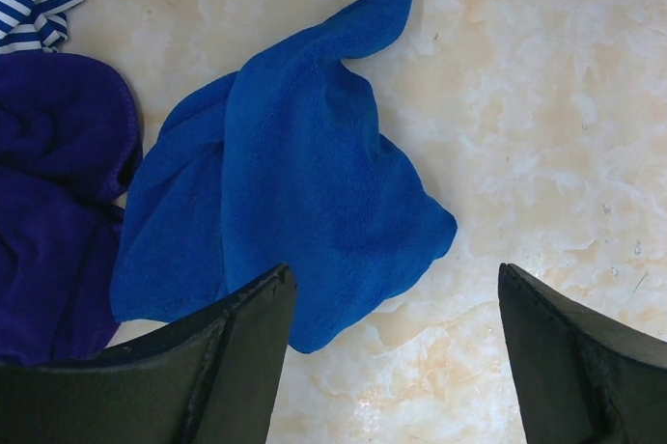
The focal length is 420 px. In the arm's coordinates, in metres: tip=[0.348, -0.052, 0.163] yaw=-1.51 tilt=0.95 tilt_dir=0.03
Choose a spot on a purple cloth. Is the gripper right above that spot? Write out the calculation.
Purple cloth: pixel (60, 146)
Where the gripper would land: (389, 267)
Error right in the image ≈ -0.216 m
Error up in the image ≈ 0.079 m
Image right, in the arm's axes = (cos(yaw), sin(yaw)) = (cos(-1.51), sin(-1.51)) = (0.061, -0.998)
Image up, in the arm's axes = (-sin(yaw), cos(yaw)) = (0.998, 0.061)
Move = error right * image right + error up * image up = -0.216 * (0.061, -0.998) + 0.079 * (0.998, 0.061) = (0.066, 0.220) m
Goal = tip + move = (0.348, -0.052) + (0.066, 0.220) = (0.414, 0.168) m
Length of the move = sqrt(0.066^2 + 0.220^2) = 0.230 m
Lined up (within 0.02 m)? 0.230 >= 0.02, so no
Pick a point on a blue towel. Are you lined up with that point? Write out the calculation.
Blue towel: pixel (273, 182)
Where the gripper would land: (389, 267)
Error right in the image ≈ -0.065 m
Error up in the image ≈ 0.048 m
Image right, in the arm's axes = (cos(yaw), sin(yaw)) = (cos(-1.51), sin(-1.51)) = (0.061, -0.998)
Image up, in the arm's axes = (-sin(yaw), cos(yaw)) = (0.998, 0.061)
Move = error right * image right + error up * image up = -0.065 * (0.061, -0.998) + 0.048 * (0.998, 0.061) = (0.044, 0.068) m
Goal = tip + move = (0.348, -0.052) + (0.044, 0.068) = (0.392, 0.016) m
Length of the move = sqrt(0.044^2 + 0.068^2) = 0.081 m
Lined up (within 0.02 m)? 0.081 >= 0.02, so no
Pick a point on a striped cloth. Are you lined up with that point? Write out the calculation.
Striped cloth: pixel (23, 20)
Where the gripper would land: (389, 267)
Error right in the image ≈ -0.221 m
Error up in the image ≈ 0.149 m
Image right, in the arm's axes = (cos(yaw), sin(yaw)) = (cos(-1.51), sin(-1.51)) = (0.061, -0.998)
Image up, in the arm's axes = (-sin(yaw), cos(yaw)) = (0.998, 0.061)
Move = error right * image right + error up * image up = -0.221 * (0.061, -0.998) + 0.149 * (0.998, 0.061) = (0.135, 0.230) m
Goal = tip + move = (0.348, -0.052) + (0.135, 0.230) = (0.483, 0.178) m
Length of the move = sqrt(0.135^2 + 0.230^2) = 0.267 m
Lined up (within 0.02 m)? 0.267 >= 0.02, so no
